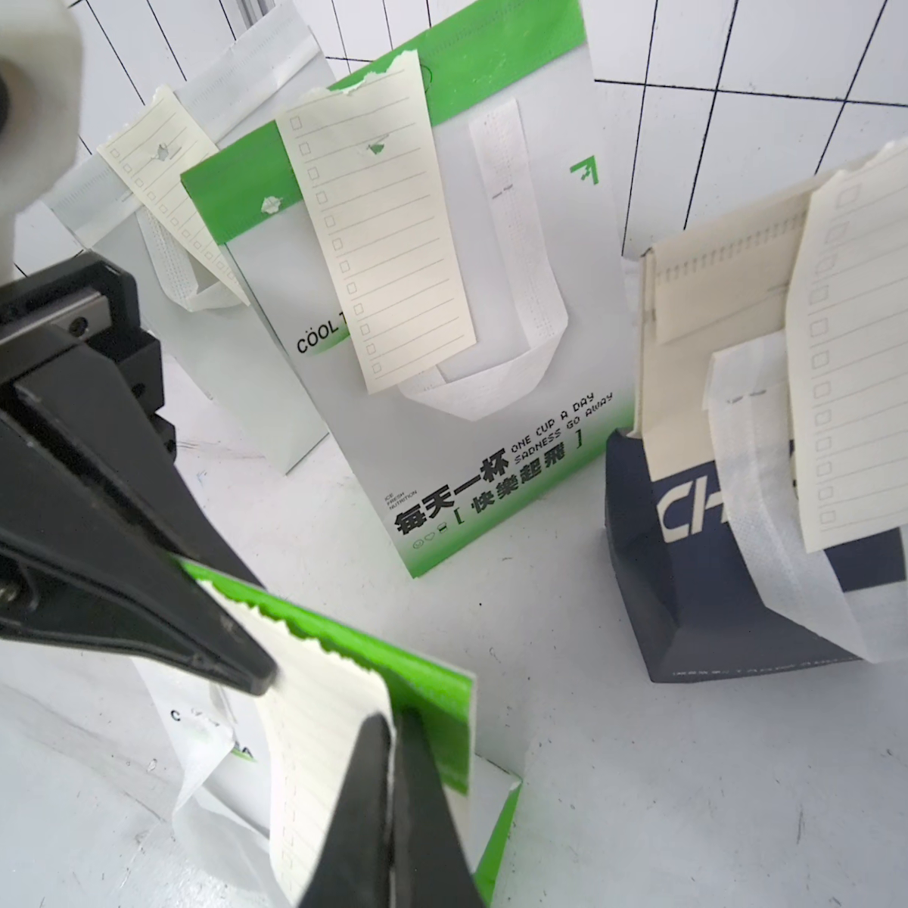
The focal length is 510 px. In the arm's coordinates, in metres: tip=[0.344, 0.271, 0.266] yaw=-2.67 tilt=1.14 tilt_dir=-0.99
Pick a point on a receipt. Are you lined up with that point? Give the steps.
Receipt: pixel (311, 707)
Going straight down, the gripper lands at: (487, 836)
Offset right in the image ≈ -0.018 m
Offset up in the image ≈ 0.008 m
Image right, in the arm's axes = (cos(yaw), sin(yaw)) = (cos(-2.67), sin(-2.67)) = (-0.891, -0.454)
Image up, in the arm's axes = (-sin(yaw), cos(yaw)) = (0.454, -0.891)
Move = offset right × image right + offset up × image up = -0.018 × (-0.891, -0.454) + 0.008 × (0.454, -0.891) = (0.020, 0.001) m
Goal = tip + move = (0.344, 0.271) + (0.020, 0.001) = (0.364, 0.272) m
Distance to move = √(0.020² + 0.001²) = 0.02002 m
Lined up (within 0.02 m)? 0.02002 ≥ 0.02, so no
